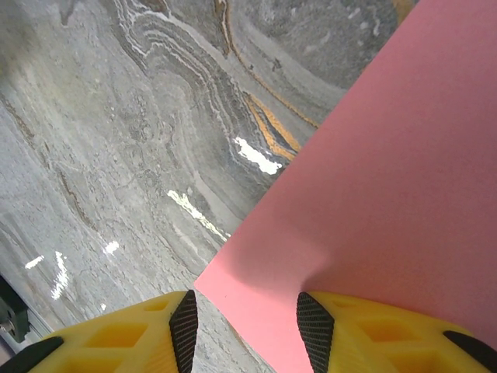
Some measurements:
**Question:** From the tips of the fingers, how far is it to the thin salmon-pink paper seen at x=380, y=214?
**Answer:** About 4.8 cm

